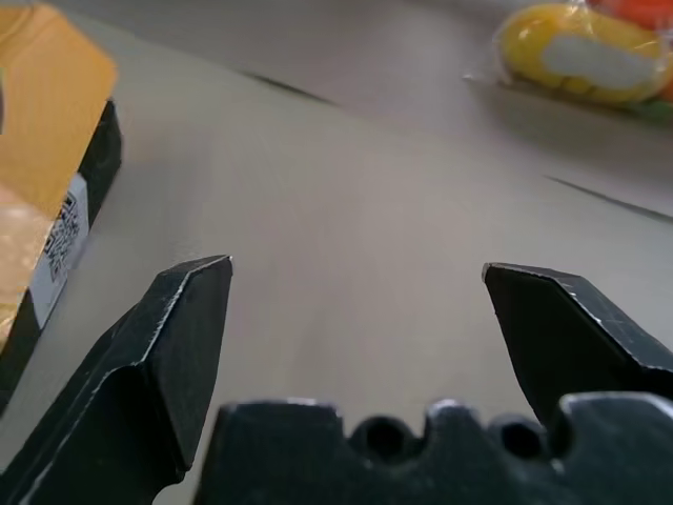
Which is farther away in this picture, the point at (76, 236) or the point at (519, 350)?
The point at (76, 236)
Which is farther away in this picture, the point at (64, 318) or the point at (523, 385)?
The point at (64, 318)
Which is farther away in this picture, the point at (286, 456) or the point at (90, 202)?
The point at (90, 202)
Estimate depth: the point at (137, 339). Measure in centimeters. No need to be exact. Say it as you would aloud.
Six centimetres
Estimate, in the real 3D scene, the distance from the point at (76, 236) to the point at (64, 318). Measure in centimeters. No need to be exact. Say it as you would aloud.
Three centimetres
